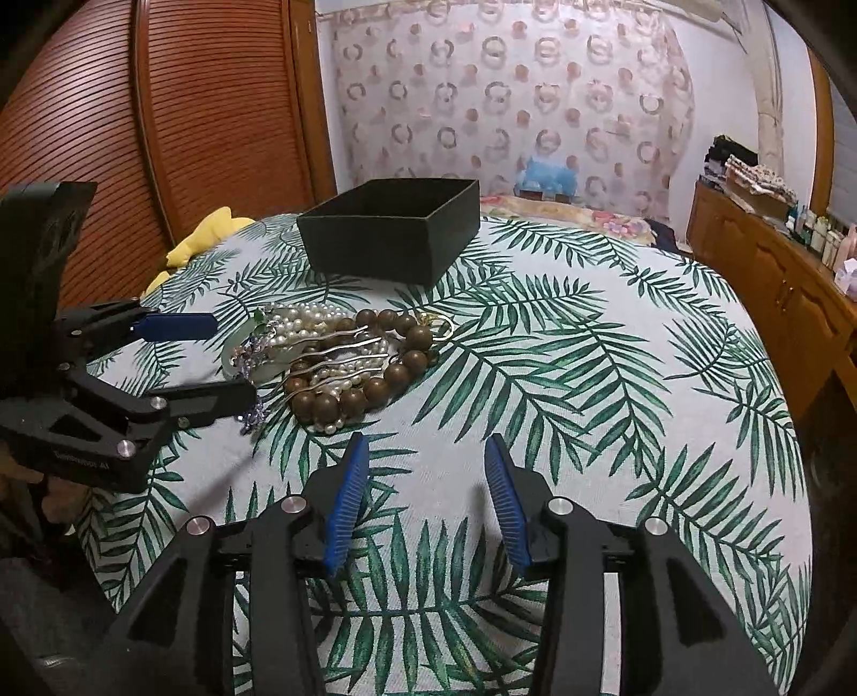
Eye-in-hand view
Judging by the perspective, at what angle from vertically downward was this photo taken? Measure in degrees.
48
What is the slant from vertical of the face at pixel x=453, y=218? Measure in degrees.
0
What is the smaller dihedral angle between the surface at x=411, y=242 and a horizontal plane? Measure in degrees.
89
